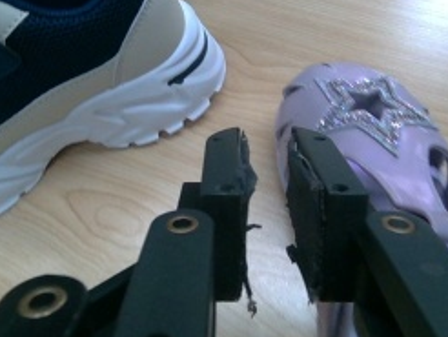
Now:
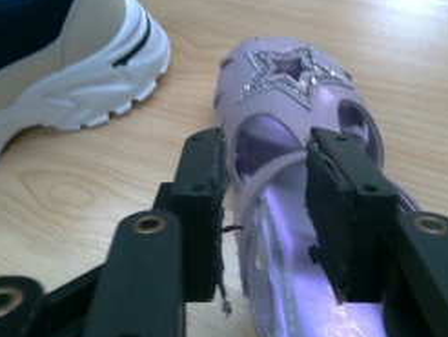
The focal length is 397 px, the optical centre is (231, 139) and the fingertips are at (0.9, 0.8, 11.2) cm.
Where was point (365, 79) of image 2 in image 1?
[437, 111]
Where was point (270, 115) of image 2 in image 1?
[351, 159]
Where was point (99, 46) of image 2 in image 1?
[155, 63]
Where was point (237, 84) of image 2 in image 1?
[308, 116]
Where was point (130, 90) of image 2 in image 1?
[183, 109]
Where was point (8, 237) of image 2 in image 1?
[51, 262]
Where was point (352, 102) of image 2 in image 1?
[438, 147]
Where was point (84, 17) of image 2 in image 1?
[144, 33]
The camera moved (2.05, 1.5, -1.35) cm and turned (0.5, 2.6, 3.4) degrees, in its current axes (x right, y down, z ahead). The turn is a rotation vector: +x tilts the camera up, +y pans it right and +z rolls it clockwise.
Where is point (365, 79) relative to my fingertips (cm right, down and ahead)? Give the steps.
In image 1: (437, 111)
Lens distortion: small
Corrected for the turn = (437, 111) rotated by (-0.5, -2.6, -3.4) degrees = (413, 104)
Shift in x = 413 - 365 = 48 px
Pixels from centre = 413 - 231 = 182 px
Depth = (focal length * move right - pixels from centre * move ahead) / shift = (397 * 2.05 - 182 * (-1.35)) / 48 = (813.85 - (-245.7)) / 48 = 1059.55 / 48 = 22.1 cm
Right of the camera = (x - centre x) * depth / focal length = (365 - 231) * 22.1 / 397 = 7.5 cm
Down from the camera = (y - centre y) * depth / focal length = (79 - 139) * 22.1 / 397 = -3.3 cm
Offset = (right, down, depth) - fingertips = (7.5, -3.3, 22.1) - (0.9, 0.8, 11.2) = (6.6, -4.1, 10.9) cm
Would the fingertips close on that exact spot? no
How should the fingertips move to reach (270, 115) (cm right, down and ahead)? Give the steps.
In image 1: (351, 159)
Lens distortion: small
Corrected for the turn = (351, 159) rotated by (-0.5, -2.6, -3.4) degrees = (333, 156)
Shift in x = 333 - 270 = 63 px
Pixels from centre = 333 - 231 = 102 px
Depth = (focal length * move right - pixels from centre * move ahead) / shift = (397 * 2.05 - 102 * (-1.35)) / 63 = (813.85 - (-137.7)) / 63 = 951.55 / 63 = 15.1 cm
Right of the camera = (x - centre x) * depth / focal length = (270 - 231) * 15.1 / 397 = 1.5 cm
Down from the camera = (y - centre y) * depth / focal length = (115 - 139) * 15.1 / 397 = -0.9 cm
Offset = (right, down, depth) - fingertips = (1.5, -0.9, 15.1) - (0.9, 0.8, 11.2) = (0.6, -1.7, 3.9) cm
Would the fingertips close on that exact spot? no
